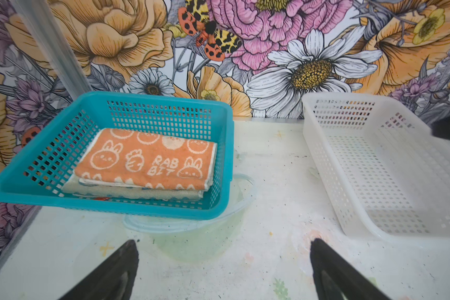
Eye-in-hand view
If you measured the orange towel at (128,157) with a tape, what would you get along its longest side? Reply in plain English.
Probably 10.1 inches.

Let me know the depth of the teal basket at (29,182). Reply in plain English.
About 11.4 inches.

